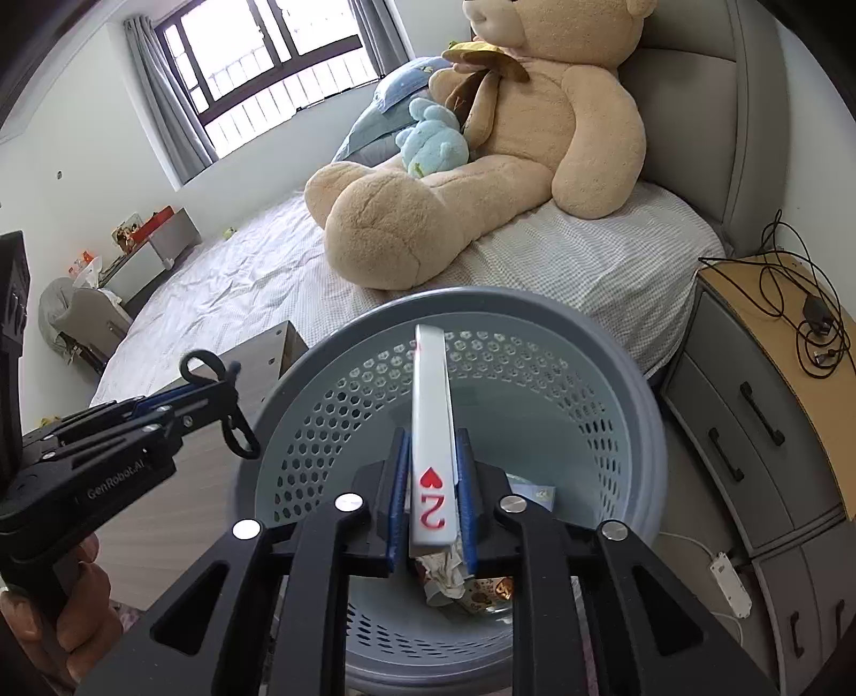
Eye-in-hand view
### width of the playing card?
1.5 centimeters

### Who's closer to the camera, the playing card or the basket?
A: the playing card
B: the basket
A

